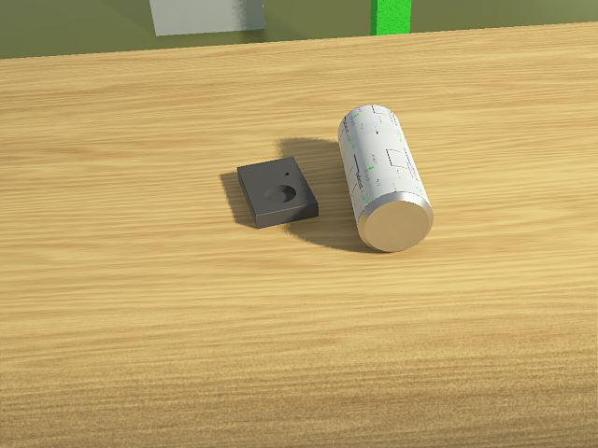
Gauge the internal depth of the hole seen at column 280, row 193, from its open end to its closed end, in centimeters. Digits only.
0.7
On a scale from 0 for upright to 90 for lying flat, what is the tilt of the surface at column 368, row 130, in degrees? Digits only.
76
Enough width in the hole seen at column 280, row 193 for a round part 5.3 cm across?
no
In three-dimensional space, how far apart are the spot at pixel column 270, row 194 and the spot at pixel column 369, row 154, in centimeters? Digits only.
9.0
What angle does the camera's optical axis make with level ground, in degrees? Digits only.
38
